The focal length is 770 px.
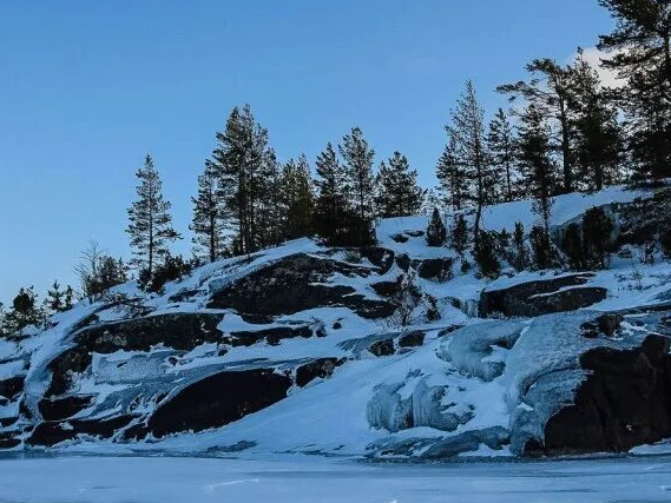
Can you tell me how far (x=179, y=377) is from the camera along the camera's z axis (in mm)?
19878

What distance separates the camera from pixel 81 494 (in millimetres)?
8131

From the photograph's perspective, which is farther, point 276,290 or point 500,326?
point 276,290

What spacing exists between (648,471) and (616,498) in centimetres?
221

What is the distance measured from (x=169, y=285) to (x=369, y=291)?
28.4ft

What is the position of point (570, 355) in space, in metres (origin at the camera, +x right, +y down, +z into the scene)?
(3.61, 1.60, 11.51)

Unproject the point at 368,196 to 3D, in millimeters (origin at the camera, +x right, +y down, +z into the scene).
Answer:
(1996, -3261, 45558)

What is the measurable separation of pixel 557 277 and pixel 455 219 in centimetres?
1232

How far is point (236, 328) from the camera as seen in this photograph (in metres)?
23.1

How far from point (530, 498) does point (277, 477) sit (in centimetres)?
375

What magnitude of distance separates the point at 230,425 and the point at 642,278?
1073cm

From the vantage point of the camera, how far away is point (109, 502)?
7.28 meters

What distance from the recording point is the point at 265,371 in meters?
18.1

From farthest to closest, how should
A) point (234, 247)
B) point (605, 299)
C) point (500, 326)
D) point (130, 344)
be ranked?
point (234, 247), point (130, 344), point (605, 299), point (500, 326)

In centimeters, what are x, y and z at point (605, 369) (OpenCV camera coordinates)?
(403, 176, 1109)

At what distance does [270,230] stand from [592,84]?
73.9 ft

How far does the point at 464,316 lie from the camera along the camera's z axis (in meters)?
22.8

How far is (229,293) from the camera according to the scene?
24995 mm

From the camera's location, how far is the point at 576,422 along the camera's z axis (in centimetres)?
1068

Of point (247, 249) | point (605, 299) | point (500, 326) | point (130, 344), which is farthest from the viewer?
point (247, 249)

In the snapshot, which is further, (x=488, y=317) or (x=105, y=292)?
(x=105, y=292)

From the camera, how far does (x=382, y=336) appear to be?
19487mm

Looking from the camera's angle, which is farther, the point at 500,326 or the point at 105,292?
the point at 105,292
